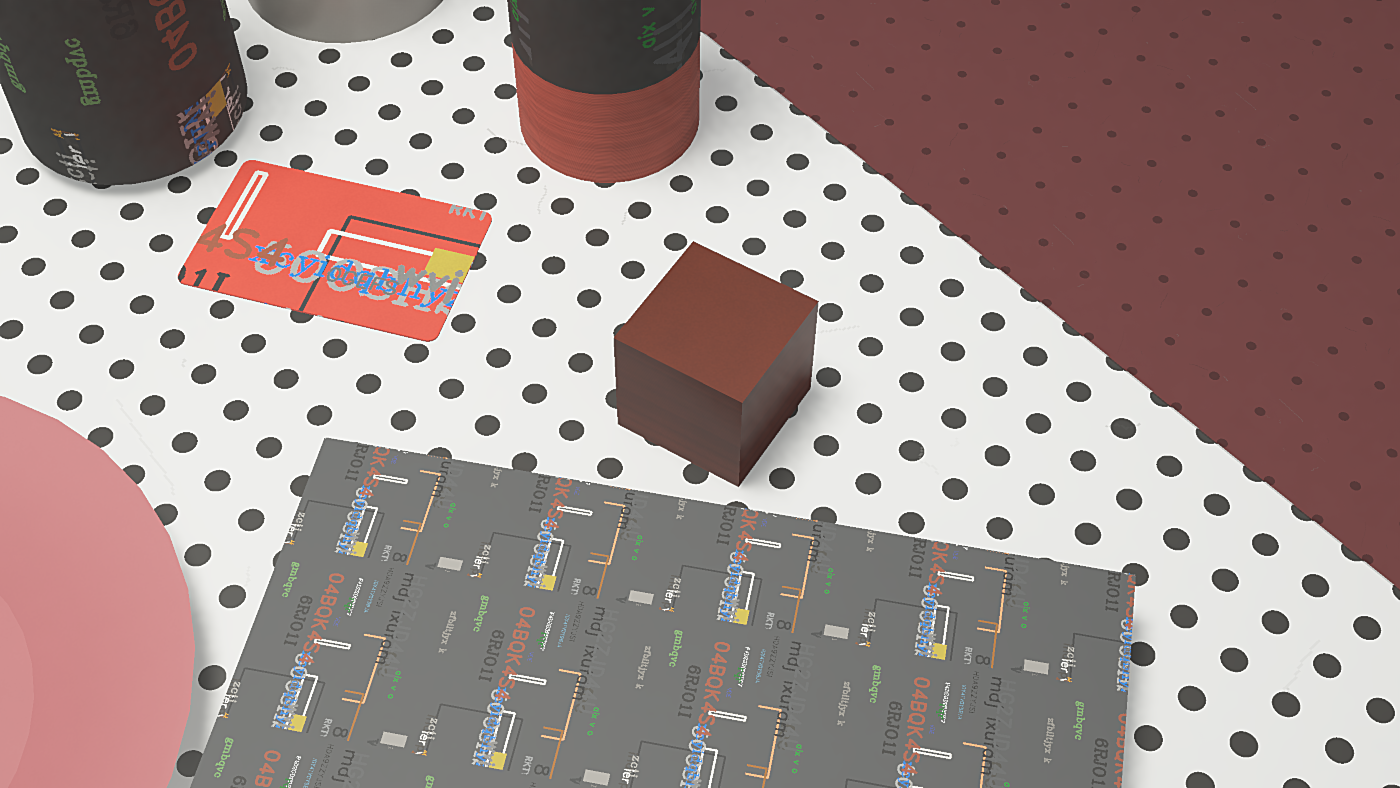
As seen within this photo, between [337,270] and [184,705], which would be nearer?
[184,705]

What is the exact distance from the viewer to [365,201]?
59.6 cm

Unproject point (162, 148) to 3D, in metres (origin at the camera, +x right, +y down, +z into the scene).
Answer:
(-0.169, -0.077, 0.585)

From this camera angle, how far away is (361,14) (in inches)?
24.82

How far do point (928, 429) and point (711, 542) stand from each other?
86 mm

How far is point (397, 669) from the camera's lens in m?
0.473

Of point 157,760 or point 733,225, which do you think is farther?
point 733,225

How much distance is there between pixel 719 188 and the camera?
60.1cm

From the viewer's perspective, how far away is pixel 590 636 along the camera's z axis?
479mm

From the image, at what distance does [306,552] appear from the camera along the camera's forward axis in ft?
1.620

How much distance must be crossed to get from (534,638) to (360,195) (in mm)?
186

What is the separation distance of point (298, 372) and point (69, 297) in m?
0.079

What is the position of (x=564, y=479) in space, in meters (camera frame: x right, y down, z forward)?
(-0.037, 0.023, 0.508)

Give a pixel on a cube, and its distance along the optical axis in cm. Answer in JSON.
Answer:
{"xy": [715, 362], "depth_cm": 50.8}

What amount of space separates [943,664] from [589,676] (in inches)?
3.56

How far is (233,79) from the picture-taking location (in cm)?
59.8

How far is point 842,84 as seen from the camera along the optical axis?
1.912 m

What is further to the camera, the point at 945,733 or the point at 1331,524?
the point at 1331,524
